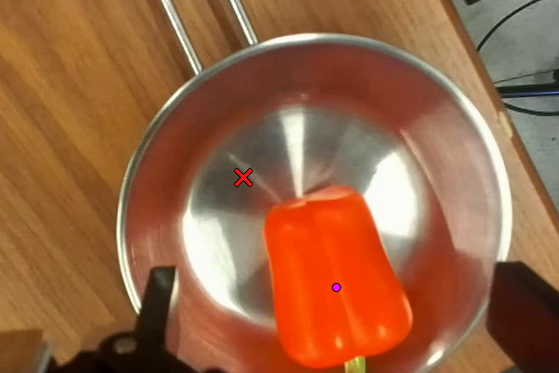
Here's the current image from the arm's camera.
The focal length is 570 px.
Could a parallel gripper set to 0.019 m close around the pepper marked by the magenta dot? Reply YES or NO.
NO
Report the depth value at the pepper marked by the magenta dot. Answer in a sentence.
Its depth is about 0.193 m.
